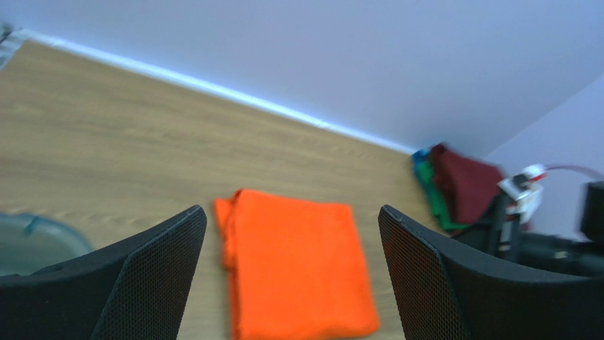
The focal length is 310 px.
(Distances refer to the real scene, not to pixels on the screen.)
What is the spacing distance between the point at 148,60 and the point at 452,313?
2.166 feet

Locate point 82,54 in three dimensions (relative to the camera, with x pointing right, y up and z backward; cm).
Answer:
(-39.2, 21.3, -53.9)

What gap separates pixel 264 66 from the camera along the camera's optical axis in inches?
24.76

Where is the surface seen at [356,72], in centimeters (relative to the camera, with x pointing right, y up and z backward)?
(11.4, 22.2, -66.6)

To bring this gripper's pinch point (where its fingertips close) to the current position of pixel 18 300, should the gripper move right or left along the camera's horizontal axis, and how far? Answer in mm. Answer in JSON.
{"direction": "left", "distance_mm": 44}

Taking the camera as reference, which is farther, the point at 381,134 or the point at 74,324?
the point at 381,134

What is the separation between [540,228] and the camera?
79.7 cm

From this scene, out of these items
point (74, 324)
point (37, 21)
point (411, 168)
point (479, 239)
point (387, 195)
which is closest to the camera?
point (74, 324)

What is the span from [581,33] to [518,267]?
2.821 ft

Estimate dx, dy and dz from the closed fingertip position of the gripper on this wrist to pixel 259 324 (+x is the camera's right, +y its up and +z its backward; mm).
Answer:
(-51, -172, -240)

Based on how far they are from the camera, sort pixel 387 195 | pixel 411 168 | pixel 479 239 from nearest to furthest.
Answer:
pixel 479 239, pixel 387 195, pixel 411 168

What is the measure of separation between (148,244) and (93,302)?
0.026m

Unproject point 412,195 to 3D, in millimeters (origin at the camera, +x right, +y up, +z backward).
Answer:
(268, -53, -756)

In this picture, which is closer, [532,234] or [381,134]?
[532,234]

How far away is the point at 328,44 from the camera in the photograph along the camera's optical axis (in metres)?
0.610

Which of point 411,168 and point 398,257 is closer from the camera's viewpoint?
point 398,257

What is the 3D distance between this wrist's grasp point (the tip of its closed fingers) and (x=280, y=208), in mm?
381

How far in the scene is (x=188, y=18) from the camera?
53.8 centimetres

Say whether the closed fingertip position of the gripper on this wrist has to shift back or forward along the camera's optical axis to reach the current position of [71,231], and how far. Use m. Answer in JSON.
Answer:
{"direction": "forward", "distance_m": 0.153}

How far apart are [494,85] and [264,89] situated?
1.828ft

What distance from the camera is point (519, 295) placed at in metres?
0.053

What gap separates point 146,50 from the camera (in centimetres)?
57.2

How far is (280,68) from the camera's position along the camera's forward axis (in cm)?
63.6

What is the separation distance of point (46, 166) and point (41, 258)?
15.5 centimetres

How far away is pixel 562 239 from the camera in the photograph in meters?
0.363

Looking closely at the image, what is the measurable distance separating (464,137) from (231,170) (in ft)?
2.239

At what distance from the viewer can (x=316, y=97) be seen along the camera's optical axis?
2.313ft
